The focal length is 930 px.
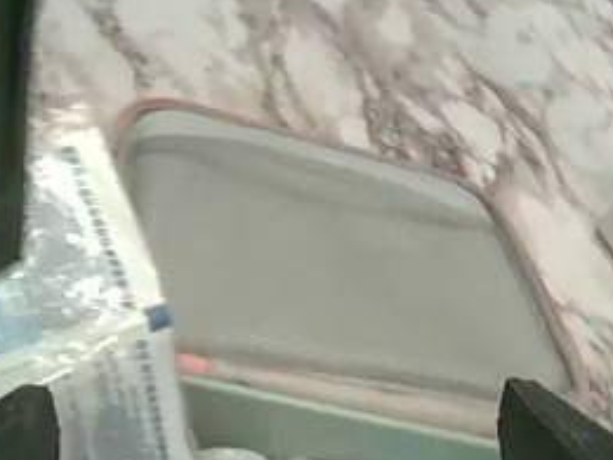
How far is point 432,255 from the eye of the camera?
1.745 ft

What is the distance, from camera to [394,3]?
72.9cm

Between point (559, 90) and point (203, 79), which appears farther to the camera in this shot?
point (559, 90)

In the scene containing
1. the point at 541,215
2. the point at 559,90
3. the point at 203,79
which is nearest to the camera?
the point at 203,79

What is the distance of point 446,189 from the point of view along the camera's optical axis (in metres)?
0.599

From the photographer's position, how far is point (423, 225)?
557 millimetres

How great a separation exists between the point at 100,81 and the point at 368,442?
0.286m

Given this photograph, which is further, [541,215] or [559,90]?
[559,90]

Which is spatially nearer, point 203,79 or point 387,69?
point 203,79

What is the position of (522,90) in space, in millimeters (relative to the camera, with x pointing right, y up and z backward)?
(169, 108, -730)

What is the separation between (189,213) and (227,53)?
0.603 ft

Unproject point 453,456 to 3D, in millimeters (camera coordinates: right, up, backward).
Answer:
(71, -109, -439)

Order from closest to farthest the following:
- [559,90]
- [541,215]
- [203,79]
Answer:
[203,79] → [541,215] → [559,90]

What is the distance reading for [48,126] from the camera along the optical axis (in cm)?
21.9

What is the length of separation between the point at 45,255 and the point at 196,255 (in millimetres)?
248

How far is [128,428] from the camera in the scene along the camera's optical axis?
8.37 inches

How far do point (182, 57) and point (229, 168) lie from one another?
0.423 feet

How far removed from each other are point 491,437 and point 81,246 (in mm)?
280

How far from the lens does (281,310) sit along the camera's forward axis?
1.461 ft

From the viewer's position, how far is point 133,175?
0.498 m

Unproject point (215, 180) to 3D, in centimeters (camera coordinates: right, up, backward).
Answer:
(-4.9, 2.6, -50.9)

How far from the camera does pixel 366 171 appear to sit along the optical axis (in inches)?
22.91

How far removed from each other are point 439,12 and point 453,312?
33.3 centimetres
